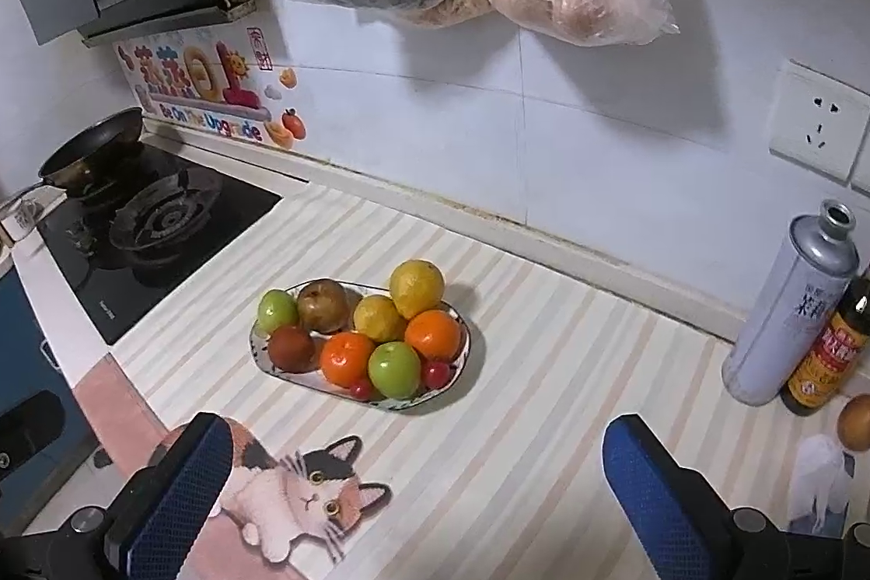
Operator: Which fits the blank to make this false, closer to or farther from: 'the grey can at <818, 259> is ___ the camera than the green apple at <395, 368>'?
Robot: farther from
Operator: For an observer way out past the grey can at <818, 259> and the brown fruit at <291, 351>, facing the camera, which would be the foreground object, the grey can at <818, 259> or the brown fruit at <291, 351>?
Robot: the brown fruit
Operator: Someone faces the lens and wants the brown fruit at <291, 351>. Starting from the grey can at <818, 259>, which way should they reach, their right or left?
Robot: right
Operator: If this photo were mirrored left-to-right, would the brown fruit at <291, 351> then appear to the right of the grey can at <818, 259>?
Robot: yes
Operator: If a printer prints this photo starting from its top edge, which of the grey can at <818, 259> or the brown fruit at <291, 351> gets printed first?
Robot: the grey can
